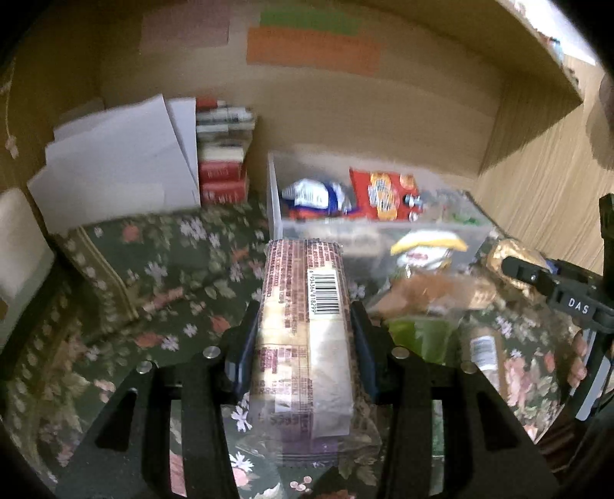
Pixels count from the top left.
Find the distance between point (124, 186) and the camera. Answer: About 20.3cm.
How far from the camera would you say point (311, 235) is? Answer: About 17.3cm.
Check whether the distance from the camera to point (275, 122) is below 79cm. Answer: Yes.
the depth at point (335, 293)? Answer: About 11.1cm.
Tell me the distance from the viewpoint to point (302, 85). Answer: About 29.4cm.
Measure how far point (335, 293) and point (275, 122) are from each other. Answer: About 31.3cm.
